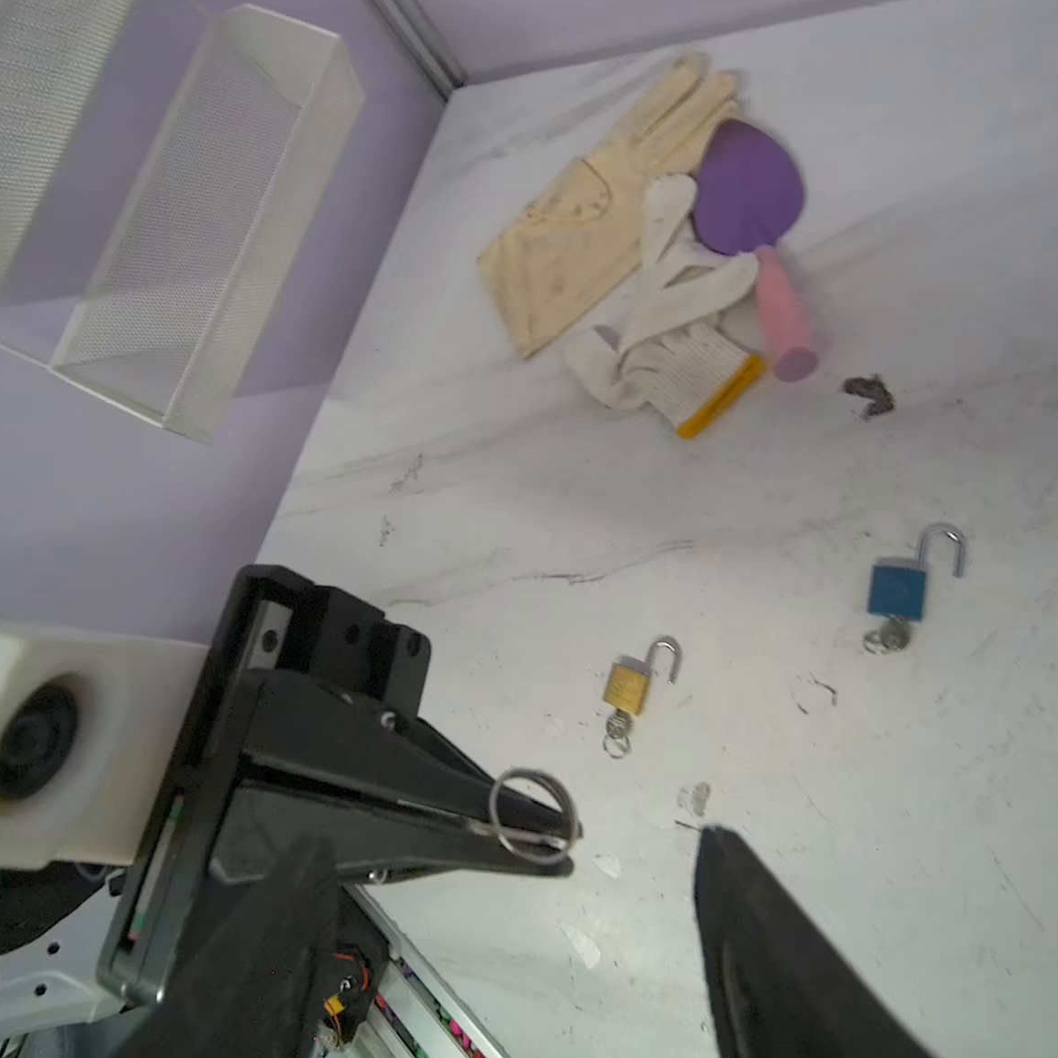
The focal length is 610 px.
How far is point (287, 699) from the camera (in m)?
0.154
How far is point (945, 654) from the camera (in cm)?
31.2
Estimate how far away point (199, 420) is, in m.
0.499
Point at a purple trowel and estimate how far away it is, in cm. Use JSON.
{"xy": [751, 182], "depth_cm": 44.1}
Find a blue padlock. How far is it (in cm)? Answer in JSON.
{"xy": [896, 583], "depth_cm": 32.3}
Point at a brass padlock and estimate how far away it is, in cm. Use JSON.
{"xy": [630, 677], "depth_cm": 39.1}
